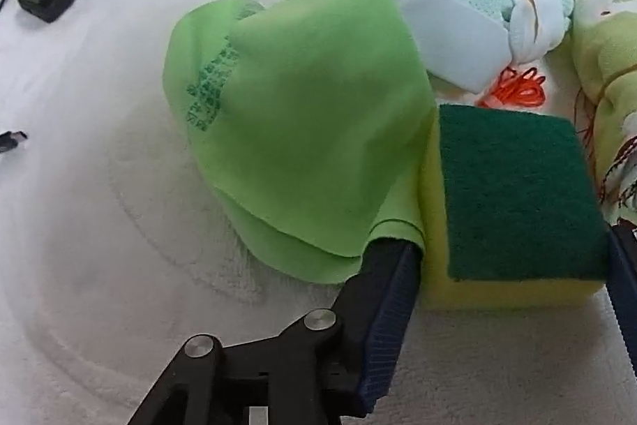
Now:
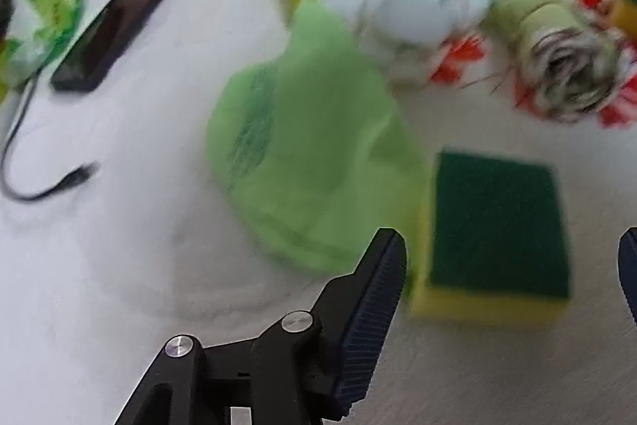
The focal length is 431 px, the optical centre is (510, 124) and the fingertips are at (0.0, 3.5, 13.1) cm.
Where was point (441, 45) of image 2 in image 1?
[489, 81]
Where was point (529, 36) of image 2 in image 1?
[623, 112]
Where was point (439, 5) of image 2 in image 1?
[499, 28]
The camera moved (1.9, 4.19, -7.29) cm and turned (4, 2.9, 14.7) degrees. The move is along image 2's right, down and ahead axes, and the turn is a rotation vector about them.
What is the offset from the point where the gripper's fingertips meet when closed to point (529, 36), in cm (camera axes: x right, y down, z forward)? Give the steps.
Same point in image 1: (623, 112)
Lens distortion: small
Without the rotation = (623, 112) rotated by (-4, -2.9, -14.7) degrees = (597, 117)
Parallax in y = 117 − 36 = 81 px
Pixels from centre = 117 − 124 = -7 px
Depth = (focal length × move down − pixels from centre × move ahead) / parallax = (431 × 4.19 − (-7) × (-7.29)) / 81 = (1805.89 − 51.03) / 81 = 1754.86 / 81 = 21.7 cm
Right of the camera = (x − centre x) × depth / focal length = (529 − 510) × 21.7 / 431 = 1.0 cm
Down from the camera = (y − centre y) × depth / focal length = (36 − 124) × 21.7 / 431 = -4.4 cm
Offset = (right, down, depth) − fingertips = (1.0, -4.4, 21.7) − (0.0, 3.5, 13.1) = (1.0, -7.9, 8.6) cm
Between the fingers? no
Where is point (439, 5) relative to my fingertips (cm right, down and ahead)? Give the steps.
Same point in image 1: (499, 28)
Lens distortion: small
Without the rotation = (499, 28) rotated by (-4, -2.9, -14.7) degrees = (458, 67)
Parallax in y = 67 − 5 = 62 px
Pixels from centre = 67 − 124 = -57 px
Depth = (focal length × move down − pixels from centre × move ahead) / parallax = (431 × 4.19 − (-57) × (-7.29)) / 62 = (1805.89 − 415.53) / 62 = 1390.36 / 62 = 22.4 cm
Right of the camera ≈ -3.8 cm
Down from the camera ≈ -6.4 cm
Offset = (right, down, depth) − fingertips = (-3.8, -6.4, 22.4) − (0.0, 3.5, 13.1) = (-3.8, -9.9, 9.3) cm
Between the fingers? no
